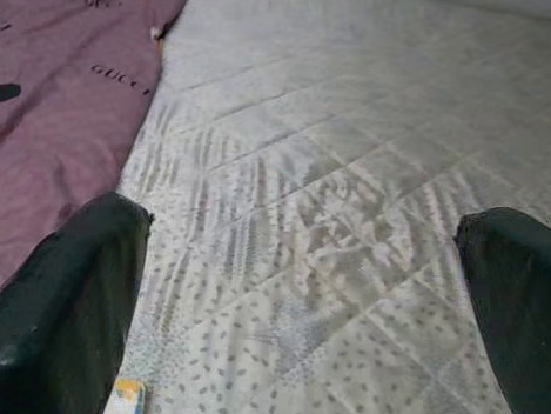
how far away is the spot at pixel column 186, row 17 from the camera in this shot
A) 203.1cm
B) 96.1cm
B
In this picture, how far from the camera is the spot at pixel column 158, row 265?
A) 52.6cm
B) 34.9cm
A
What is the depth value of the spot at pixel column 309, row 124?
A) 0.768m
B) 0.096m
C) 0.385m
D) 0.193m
A
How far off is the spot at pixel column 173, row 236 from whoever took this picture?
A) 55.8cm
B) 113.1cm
A
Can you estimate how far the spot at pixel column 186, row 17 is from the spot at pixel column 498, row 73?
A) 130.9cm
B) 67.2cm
B
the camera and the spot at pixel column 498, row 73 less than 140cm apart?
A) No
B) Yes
B
